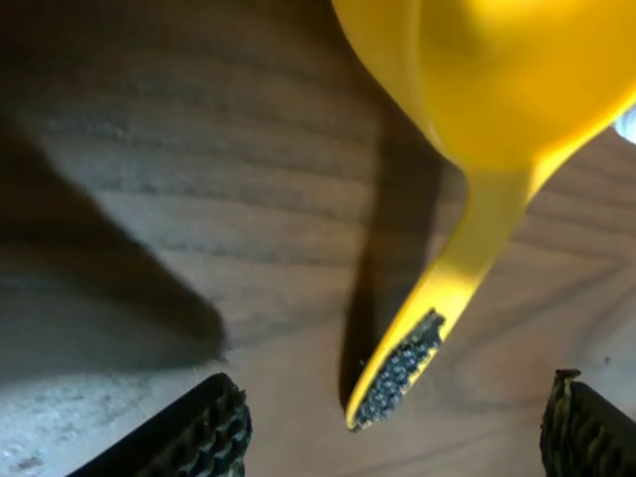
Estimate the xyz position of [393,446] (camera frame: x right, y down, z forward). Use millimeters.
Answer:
(25, 67, 169)

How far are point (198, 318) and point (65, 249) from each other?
2.7 cm

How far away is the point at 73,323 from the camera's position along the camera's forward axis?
0.281 ft

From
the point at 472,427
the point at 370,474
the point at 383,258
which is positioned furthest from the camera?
the point at 472,427

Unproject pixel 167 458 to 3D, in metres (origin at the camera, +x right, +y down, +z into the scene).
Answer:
(-0.019, 0.028, 0.071)

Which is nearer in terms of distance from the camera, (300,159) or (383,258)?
(300,159)

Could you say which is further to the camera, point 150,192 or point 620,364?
point 620,364

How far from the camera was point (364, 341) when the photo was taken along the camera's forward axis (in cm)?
12.9

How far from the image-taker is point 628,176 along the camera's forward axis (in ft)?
0.52

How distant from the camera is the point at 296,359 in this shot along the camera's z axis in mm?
118

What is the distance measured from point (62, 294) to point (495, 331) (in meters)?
0.13

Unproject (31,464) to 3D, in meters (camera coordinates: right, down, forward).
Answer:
(-0.047, 0.038, 0.097)

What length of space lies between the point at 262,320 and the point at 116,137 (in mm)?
47

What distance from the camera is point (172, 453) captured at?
0.07 meters

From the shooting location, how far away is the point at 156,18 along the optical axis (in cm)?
6.7

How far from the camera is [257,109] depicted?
8.1 cm

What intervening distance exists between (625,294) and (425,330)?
15.0 cm

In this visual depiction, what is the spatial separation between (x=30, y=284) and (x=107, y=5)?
39 mm

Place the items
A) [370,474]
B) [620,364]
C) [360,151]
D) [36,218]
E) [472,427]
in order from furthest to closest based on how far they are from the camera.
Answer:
[620,364]
[472,427]
[370,474]
[360,151]
[36,218]

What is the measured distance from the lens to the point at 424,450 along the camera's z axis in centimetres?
18.4

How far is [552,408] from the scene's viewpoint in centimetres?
9.4

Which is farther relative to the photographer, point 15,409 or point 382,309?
point 382,309

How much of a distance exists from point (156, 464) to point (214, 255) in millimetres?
34
